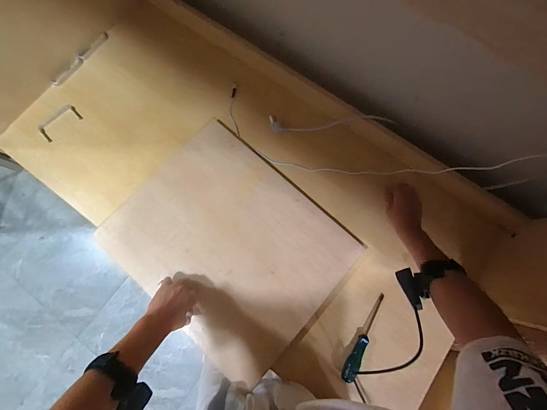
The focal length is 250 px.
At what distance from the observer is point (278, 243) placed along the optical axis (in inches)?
23.13

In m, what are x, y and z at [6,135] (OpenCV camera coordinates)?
(-0.689, -0.180, 0.656)

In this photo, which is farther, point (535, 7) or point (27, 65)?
point (27, 65)

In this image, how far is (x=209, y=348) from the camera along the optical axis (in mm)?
546

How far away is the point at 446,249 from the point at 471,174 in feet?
0.763

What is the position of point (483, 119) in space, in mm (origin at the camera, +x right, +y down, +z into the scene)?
(419, -171, 507)

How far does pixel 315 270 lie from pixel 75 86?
0.795 meters

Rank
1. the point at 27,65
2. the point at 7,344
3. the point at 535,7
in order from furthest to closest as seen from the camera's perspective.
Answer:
the point at 7,344, the point at 27,65, the point at 535,7

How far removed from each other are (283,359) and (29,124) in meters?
0.853

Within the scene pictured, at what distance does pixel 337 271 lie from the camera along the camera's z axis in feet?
1.903

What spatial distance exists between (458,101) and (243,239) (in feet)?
1.830

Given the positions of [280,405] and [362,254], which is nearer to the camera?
[280,405]

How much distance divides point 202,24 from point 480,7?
64.5cm

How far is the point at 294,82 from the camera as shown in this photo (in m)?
0.643

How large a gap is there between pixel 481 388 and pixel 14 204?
1.923m

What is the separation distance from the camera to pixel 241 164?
62.5 cm

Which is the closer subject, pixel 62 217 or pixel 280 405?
pixel 280 405

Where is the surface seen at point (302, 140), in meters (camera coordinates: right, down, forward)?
(0.074, -0.166, 0.655)

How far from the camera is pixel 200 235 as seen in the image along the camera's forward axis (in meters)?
0.589

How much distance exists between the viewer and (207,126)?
2.146 feet

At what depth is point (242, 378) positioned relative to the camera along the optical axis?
52.1 cm

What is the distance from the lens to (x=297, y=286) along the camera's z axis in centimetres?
56.4

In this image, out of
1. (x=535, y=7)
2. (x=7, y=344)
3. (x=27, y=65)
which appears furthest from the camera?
(x=7, y=344)
